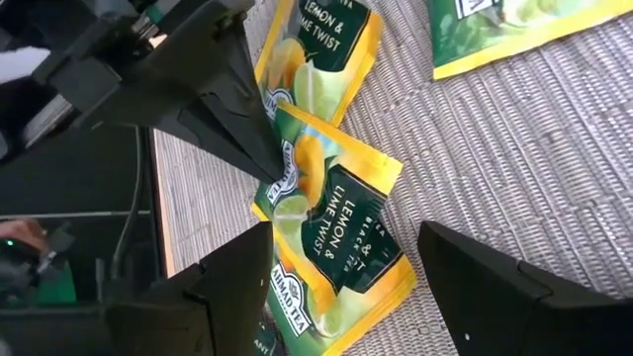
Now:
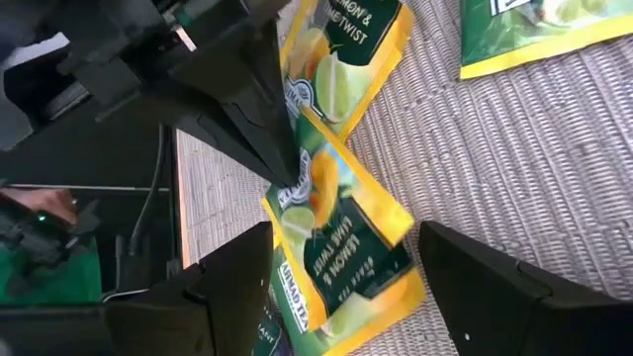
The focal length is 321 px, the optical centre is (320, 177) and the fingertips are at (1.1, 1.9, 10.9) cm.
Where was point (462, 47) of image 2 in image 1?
[433, 50]
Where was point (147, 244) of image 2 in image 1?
[130, 267]
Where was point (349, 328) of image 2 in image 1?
[344, 326]
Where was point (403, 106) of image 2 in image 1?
[382, 109]
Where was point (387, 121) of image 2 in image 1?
[368, 124]
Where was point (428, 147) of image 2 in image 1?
[409, 146]
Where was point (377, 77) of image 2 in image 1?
[353, 81]
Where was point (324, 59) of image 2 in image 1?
[301, 68]
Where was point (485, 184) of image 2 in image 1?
[464, 177]
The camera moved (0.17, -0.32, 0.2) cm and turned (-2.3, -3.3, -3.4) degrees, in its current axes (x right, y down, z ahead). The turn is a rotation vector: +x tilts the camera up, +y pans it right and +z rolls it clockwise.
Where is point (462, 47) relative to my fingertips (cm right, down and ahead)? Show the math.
Same point in image 1: (433, 50)
Lens distortion: small
Without the rotation = (433, 50) rotated by (2.3, 3.3, 3.4) degrees = (464, 39)
Parallax in y = 39 - 47 = -8 px, too small to triangulate
Estimated depth ≈ 9.8 cm
Right of the camera = (x - centre x) * depth / focal length = (462 - 320) * 9.8 / 321 = 4.3 cm
Down from the camera = (y - centre y) * depth / focal length = (47 - 177) * 9.8 / 321 = -4.0 cm
Offset = (right, down, depth) - fingertips = (4.3, -4.0, 9.8) - (1.1, 1.9, 10.9) = (3.2, -5.9, -1.1) cm
Would closing now pinch that exact spot? no
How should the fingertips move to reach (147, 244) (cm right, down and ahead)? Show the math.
Same point in image 1: (130, 267)
Lens distortion: small
Without the rotation = (130, 267) rotated by (2.3, 3.3, 3.4) degrees = (151, 240)
Parallax in x = 151 - 147 = 4 px, too small to triangulate
Estimated depth ≈ 24.9 cm
Right of the camera = (x - centre x) * depth / focal length = (147 - 320) * 24.9 / 321 = -13.4 cm
Down from the camera = (y - centre y) * depth / focal length = (244 - 177) * 24.9 / 321 = 5.2 cm
Offset = (right, down, depth) - fingertips = (-13.4, 5.2, 24.9) - (1.1, 1.9, 10.9) = (-14.5, 3.3, 14.0) cm
Would closing now pinch that exact spot? no
